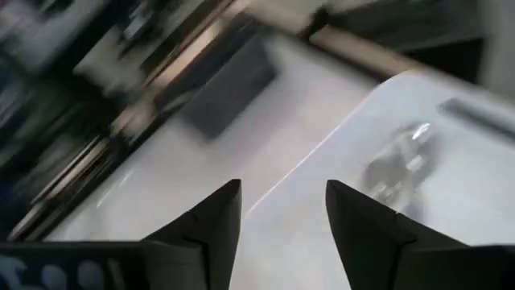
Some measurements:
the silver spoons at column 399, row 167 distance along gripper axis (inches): 5.6
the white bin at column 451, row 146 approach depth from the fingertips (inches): 5.3
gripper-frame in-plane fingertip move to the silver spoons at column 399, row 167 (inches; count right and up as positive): 5.1, -2.2
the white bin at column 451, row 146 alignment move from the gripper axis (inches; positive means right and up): 6.7, -1.2
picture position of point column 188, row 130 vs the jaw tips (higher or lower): higher
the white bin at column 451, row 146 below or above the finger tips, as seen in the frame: above
